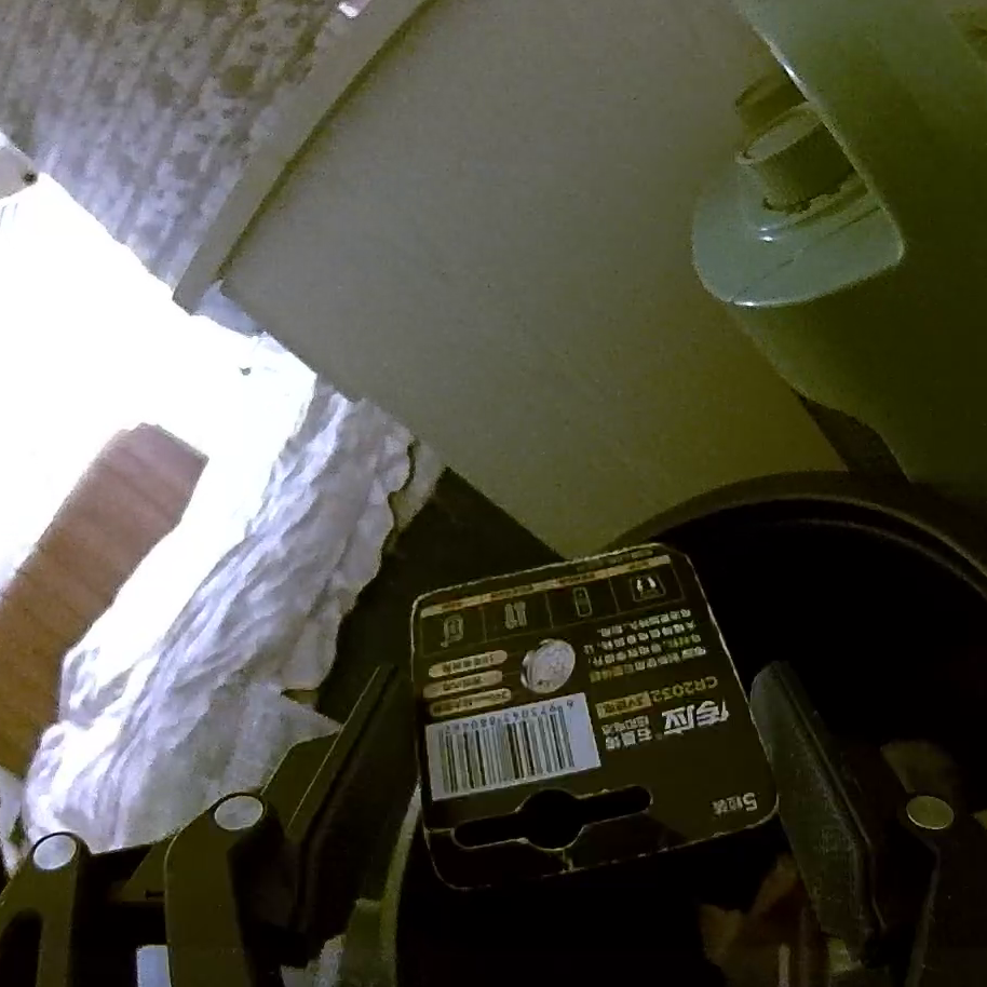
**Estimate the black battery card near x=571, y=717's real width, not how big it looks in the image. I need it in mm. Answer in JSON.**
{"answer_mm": 57}

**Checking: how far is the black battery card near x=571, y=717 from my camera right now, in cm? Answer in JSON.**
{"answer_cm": 11.1}

